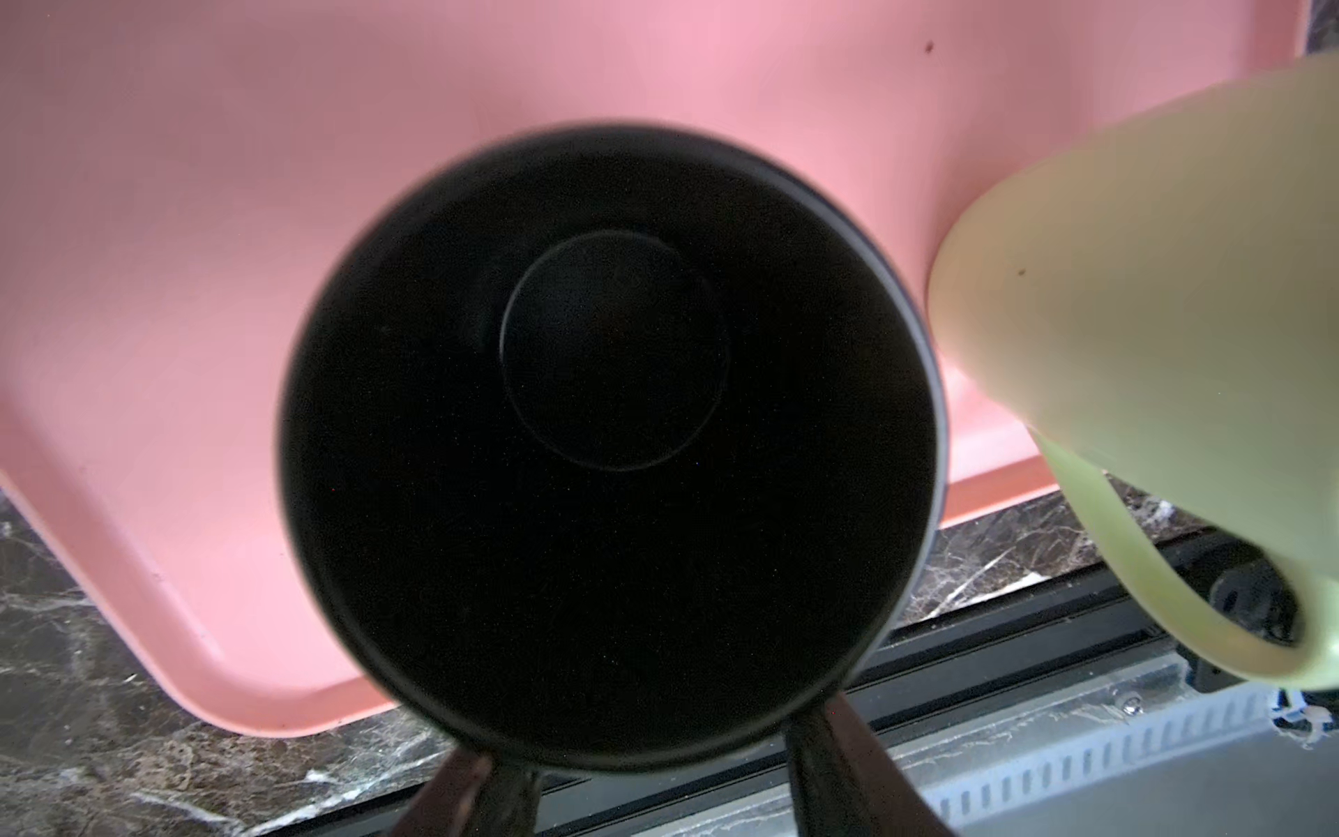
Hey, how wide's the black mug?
approx. 0.078 metres
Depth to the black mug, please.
approx. 0.146 metres
